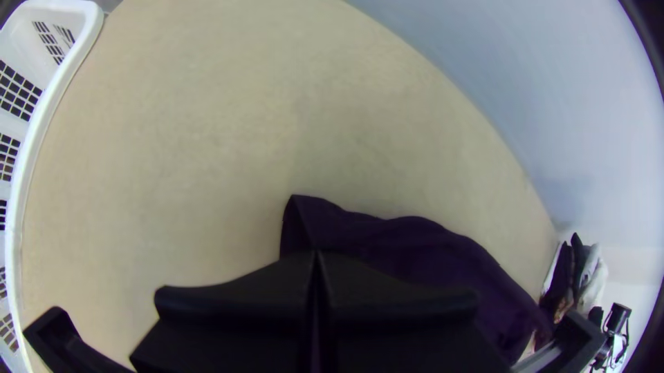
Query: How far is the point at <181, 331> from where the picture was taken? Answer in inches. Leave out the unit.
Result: 1.5
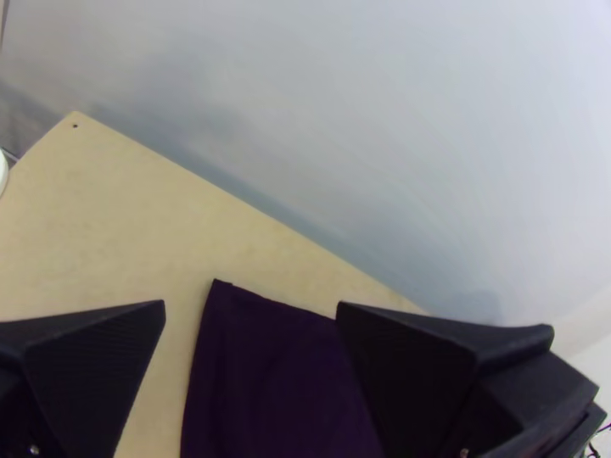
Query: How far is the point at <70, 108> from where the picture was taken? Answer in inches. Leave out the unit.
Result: 15.8
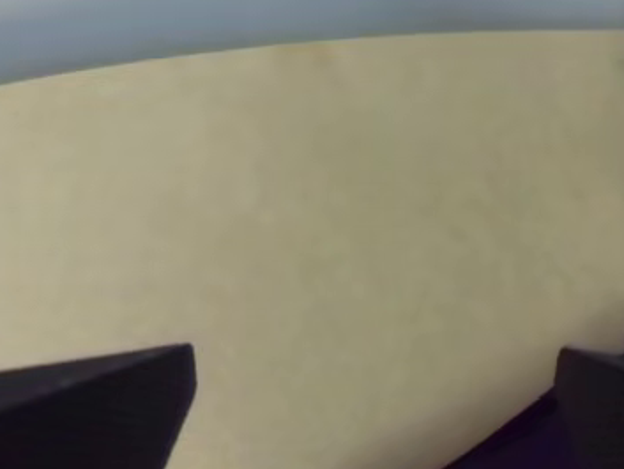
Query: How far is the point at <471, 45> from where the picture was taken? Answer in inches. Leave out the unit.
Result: 17.9
